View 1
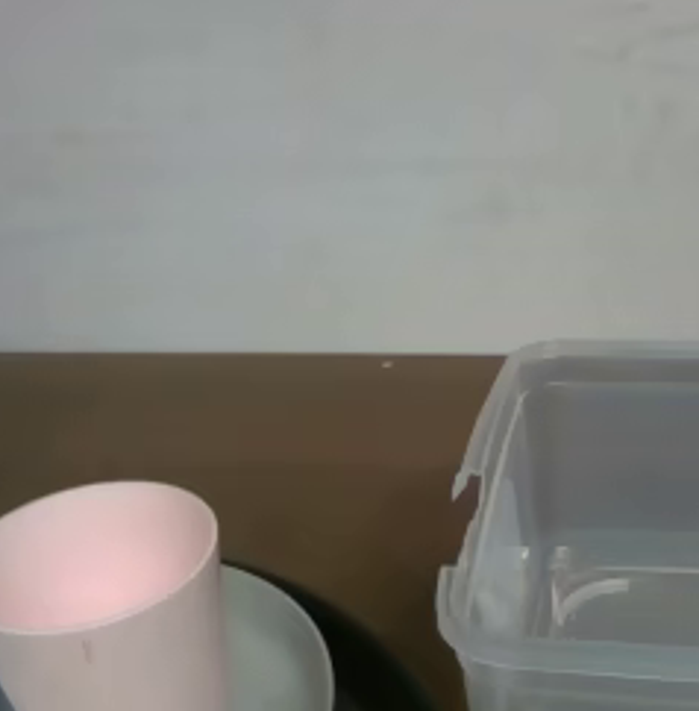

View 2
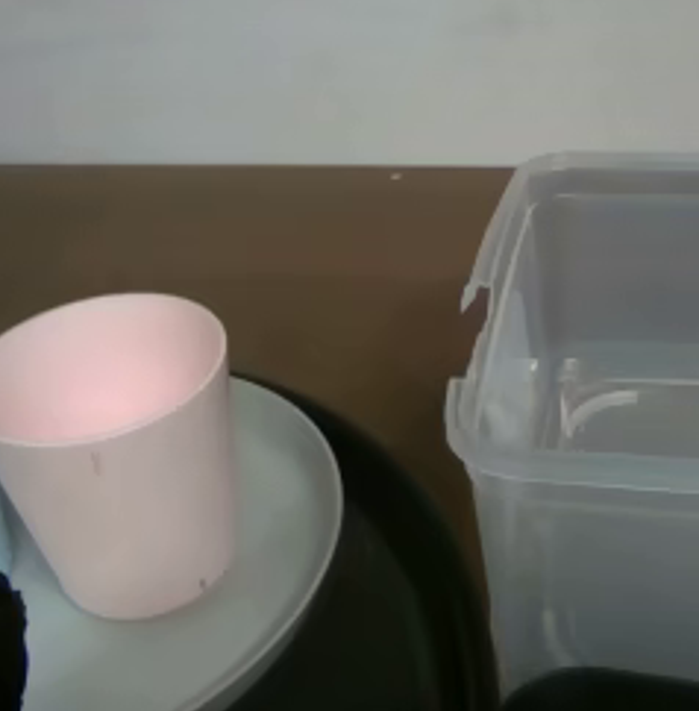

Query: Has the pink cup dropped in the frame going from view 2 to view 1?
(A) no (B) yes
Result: B
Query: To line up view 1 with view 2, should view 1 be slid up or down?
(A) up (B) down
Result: A
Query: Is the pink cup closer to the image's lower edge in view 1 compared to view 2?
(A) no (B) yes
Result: B
